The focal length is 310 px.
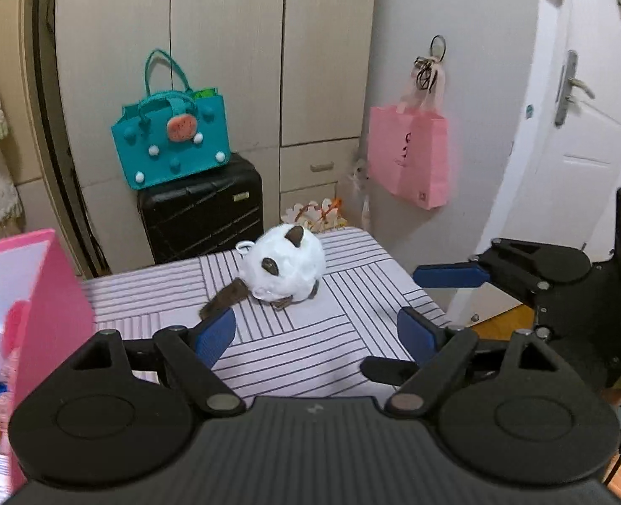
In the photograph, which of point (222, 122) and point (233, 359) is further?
point (222, 122)

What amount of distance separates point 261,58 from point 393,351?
0.910 m

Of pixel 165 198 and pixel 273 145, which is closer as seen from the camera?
pixel 165 198

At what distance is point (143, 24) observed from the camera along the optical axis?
1.952ft

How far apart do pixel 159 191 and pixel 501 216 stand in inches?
35.64

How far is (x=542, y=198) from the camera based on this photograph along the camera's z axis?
0.738 m

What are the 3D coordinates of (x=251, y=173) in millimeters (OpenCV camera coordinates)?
(-165, -219, 839)

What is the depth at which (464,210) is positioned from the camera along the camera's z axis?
78.6 cm

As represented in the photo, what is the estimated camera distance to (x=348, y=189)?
1.208 m

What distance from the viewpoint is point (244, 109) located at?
35.64 inches

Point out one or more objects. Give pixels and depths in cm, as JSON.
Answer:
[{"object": "pink box", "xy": [53, 298], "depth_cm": 18.2}, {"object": "teal felt bag", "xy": [171, 147], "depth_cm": 70.8}, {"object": "striped table", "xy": [309, 348], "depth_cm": 27.4}, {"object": "round white plush cat", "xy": [286, 268], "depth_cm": 27.9}, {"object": "pink tote", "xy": [410, 155], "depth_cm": 84.8}, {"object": "black suitcase", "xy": [203, 213], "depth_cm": 80.6}]

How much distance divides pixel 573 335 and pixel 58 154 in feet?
4.369

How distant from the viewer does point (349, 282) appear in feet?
1.134

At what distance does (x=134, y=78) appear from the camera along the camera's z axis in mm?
680

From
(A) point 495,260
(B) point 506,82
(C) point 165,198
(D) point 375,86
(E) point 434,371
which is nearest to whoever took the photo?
(E) point 434,371

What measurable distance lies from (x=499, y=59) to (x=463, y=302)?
29.30 inches

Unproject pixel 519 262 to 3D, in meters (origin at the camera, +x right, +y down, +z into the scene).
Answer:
(0.143, 0.008, 0.180)

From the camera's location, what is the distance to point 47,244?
202 mm
